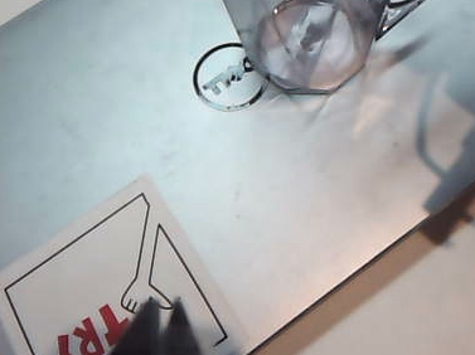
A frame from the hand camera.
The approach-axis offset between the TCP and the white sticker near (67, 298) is 11.8 cm.
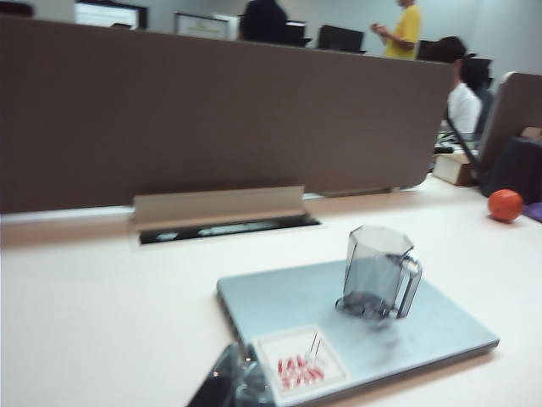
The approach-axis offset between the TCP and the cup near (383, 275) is 31.6 cm.
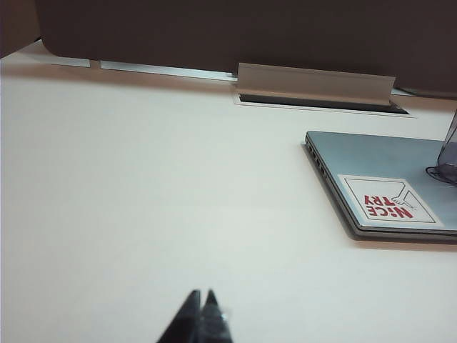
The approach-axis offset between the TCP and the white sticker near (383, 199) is 25.0 cm.
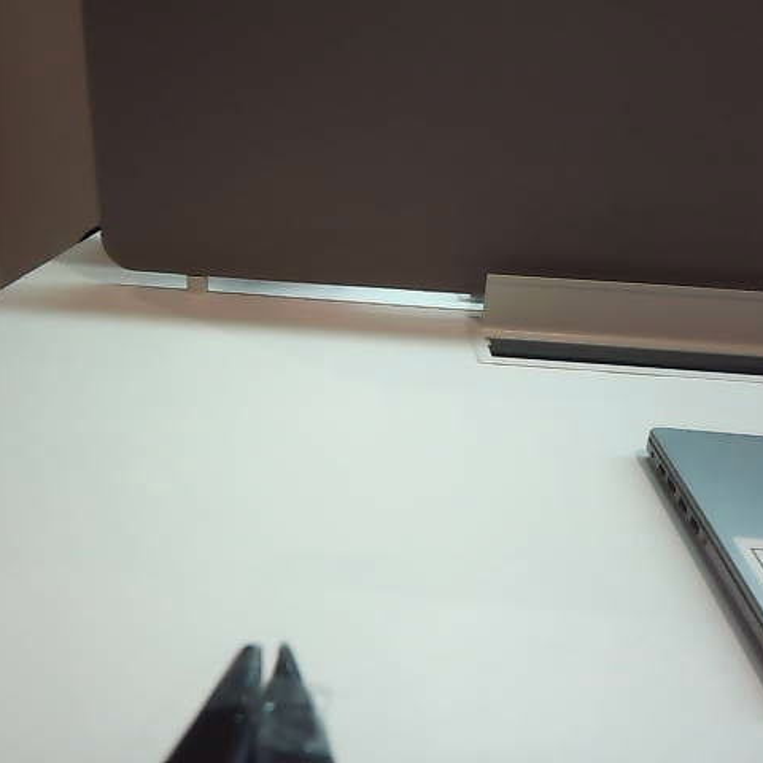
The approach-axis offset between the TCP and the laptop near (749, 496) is 28.6 cm.
